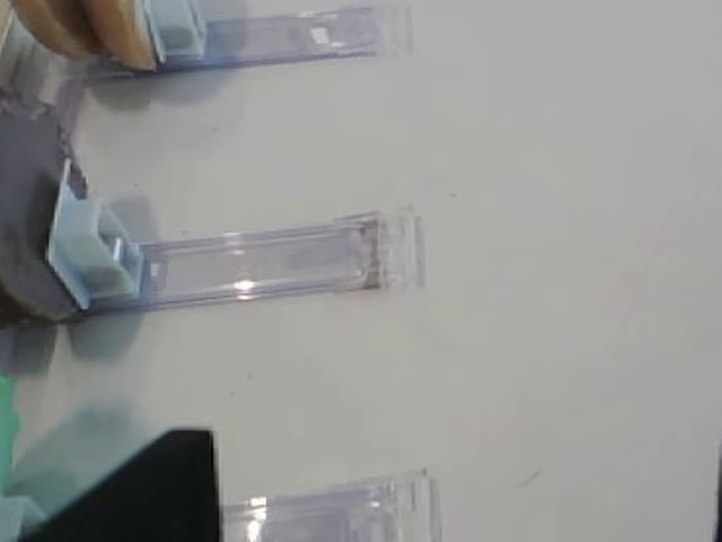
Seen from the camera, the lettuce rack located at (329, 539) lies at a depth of 311 mm.
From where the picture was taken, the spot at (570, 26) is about 452 mm away.
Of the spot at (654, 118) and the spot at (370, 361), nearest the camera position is the spot at (370, 361).
